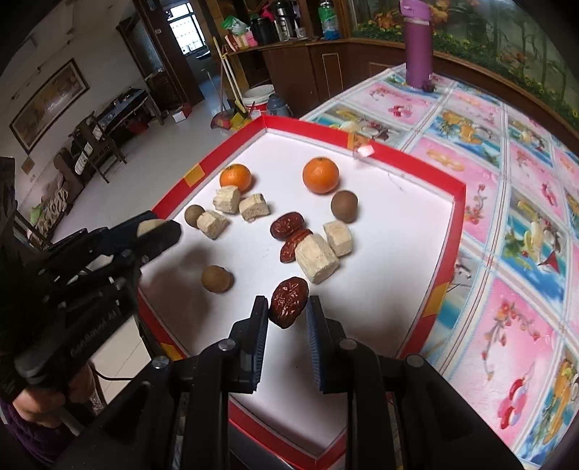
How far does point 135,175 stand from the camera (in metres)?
2.002

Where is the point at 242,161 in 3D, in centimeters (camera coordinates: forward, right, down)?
(25.5, -5.4, -10.2)

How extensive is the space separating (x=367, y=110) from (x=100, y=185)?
11.652ft

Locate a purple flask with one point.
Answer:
(418, 41)

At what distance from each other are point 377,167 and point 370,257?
0.109 meters

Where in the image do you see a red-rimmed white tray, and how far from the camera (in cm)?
[445,188], 17.3 cm

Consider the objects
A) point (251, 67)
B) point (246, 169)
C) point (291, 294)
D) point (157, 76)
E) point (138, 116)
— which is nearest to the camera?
point (291, 294)

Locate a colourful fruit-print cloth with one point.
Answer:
[524,217]

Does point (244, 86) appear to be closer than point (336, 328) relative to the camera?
No

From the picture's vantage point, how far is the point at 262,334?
91 mm

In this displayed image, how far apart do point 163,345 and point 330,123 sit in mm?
320

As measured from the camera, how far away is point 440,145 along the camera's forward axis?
0.224 metres

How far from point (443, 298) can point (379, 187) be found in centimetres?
12.5

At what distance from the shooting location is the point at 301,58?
1029mm

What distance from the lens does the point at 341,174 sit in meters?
0.216

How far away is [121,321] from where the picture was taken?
78 mm

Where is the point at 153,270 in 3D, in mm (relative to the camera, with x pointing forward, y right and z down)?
(200, -138, 27)

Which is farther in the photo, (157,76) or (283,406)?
(157,76)

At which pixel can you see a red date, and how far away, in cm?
[289,302], 11.2 cm

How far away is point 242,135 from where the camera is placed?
25.5 centimetres

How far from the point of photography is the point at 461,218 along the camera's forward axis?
14.1 cm
